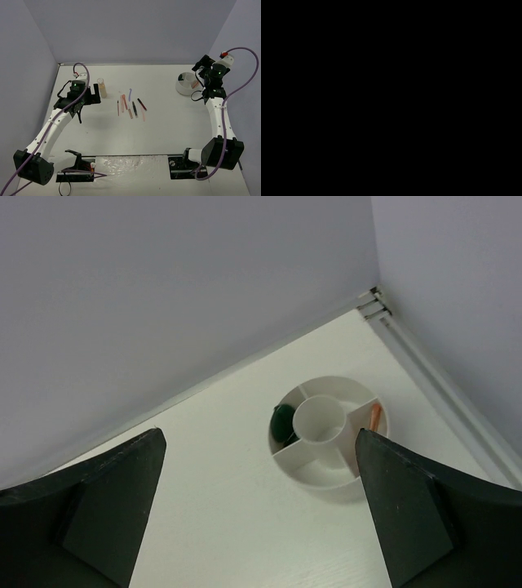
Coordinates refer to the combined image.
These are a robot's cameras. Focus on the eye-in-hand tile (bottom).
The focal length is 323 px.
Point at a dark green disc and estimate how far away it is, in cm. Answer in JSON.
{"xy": [284, 426], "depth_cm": 42.5}
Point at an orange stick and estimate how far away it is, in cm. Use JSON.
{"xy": [375, 415], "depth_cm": 38.3}
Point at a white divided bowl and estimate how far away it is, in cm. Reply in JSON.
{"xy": [326, 478], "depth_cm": 42.2}
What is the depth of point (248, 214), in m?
0.44
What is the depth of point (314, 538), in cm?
41.4
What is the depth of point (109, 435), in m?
0.68
